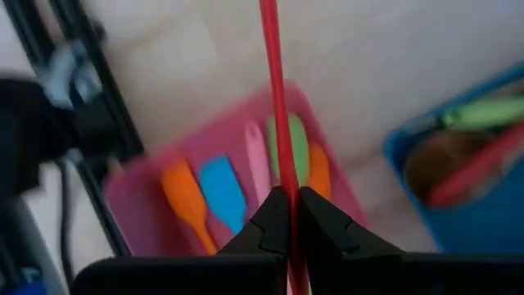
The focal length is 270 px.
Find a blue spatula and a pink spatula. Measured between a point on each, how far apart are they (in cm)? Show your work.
Blue spatula: pixel (223, 190), depth ~ 27.6 cm
Pink spatula: pixel (258, 160), depth ~ 26.5 cm
Offset across the image ~ 4.9 cm
Depth offset = 27.6 - 26.5 = 1.1 cm
Total distance = sqrt(offset across the image**2 + depth offset**2) = sqrt(4.9**2 + 1.1**2) = 5.0 cm
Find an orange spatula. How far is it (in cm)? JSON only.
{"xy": [187, 201], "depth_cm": 28.4}
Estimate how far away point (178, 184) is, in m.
0.287
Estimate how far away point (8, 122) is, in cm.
15.3
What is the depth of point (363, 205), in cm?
24.7
